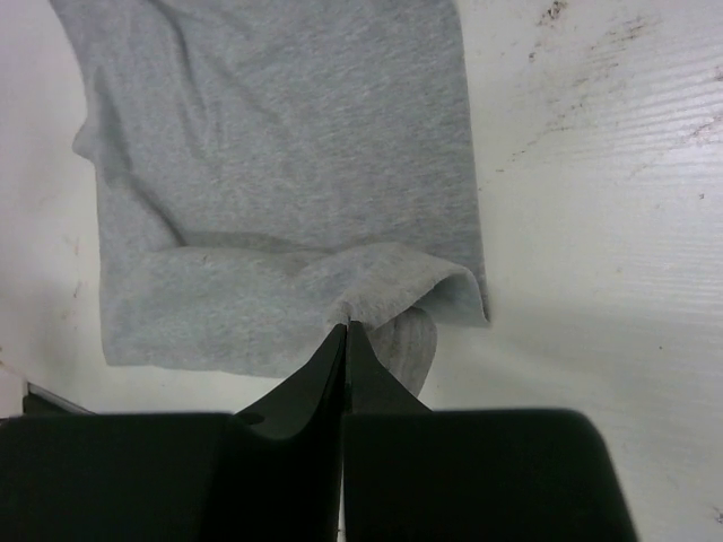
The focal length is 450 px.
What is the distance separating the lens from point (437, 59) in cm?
21.1

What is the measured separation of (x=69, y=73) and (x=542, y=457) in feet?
1.742

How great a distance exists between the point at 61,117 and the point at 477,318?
0.457 meters

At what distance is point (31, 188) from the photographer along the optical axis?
0.490 m

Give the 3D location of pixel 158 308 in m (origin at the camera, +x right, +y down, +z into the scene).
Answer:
(-0.156, 0.026, 0.337)

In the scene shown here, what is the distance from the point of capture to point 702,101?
0.512 ft

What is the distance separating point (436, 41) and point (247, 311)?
0.608 feet

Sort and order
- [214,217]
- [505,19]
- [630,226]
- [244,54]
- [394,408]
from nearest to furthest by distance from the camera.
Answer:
[394,408]
[630,226]
[505,19]
[244,54]
[214,217]

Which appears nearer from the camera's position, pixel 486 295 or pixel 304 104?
pixel 486 295

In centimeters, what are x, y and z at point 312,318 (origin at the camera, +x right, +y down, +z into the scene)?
(-2.9, 2.5, 25.3)

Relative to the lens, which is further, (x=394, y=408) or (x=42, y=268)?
(x=42, y=268)

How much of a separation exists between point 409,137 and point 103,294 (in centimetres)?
33.3

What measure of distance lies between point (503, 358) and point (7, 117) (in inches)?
24.25

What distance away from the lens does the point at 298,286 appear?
0.822ft

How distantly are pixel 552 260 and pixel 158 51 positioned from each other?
32.6 centimetres

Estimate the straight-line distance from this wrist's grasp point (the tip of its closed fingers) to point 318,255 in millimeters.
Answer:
114

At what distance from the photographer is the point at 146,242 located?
0.358m

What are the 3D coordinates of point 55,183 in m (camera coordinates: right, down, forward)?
(-0.318, -0.095, 0.454)

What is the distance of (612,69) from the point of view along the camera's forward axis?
0.171 meters

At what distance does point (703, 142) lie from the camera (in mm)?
156

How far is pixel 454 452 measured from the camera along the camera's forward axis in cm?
3.2

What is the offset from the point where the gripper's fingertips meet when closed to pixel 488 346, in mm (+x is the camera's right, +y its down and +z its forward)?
(63, 14, 57)

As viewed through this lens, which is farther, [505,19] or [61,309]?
[61,309]

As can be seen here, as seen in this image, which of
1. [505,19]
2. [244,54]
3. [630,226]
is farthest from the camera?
[244,54]

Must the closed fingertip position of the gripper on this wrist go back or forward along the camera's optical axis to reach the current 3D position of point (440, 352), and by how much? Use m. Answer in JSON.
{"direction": "forward", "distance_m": 0.071}

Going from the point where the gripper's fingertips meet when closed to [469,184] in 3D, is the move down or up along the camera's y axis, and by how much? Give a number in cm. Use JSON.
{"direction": "up", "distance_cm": 6.1}

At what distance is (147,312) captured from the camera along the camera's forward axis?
348 millimetres
